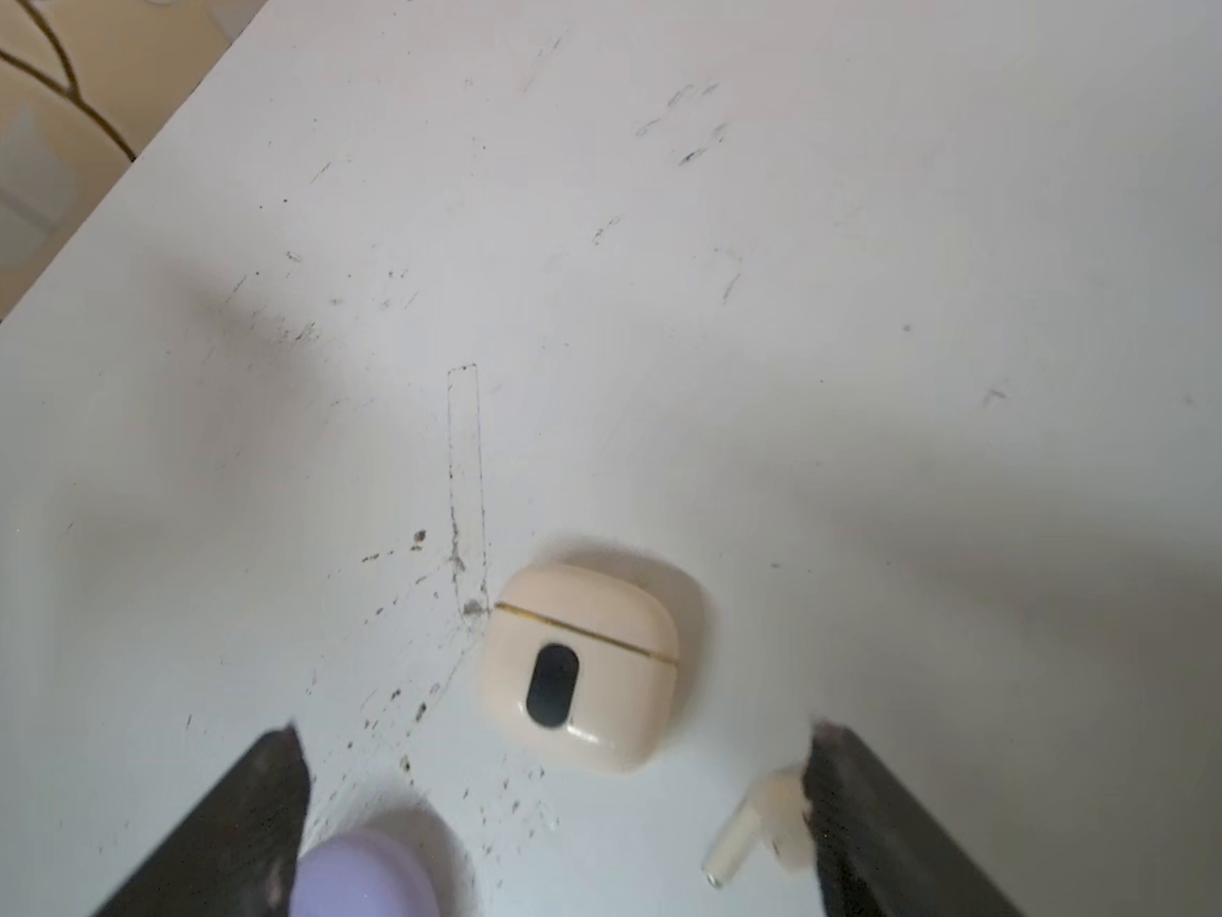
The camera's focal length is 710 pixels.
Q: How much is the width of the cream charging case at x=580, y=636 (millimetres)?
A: 52 millimetres.
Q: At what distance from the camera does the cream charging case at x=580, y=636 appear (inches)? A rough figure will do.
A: 7 inches.
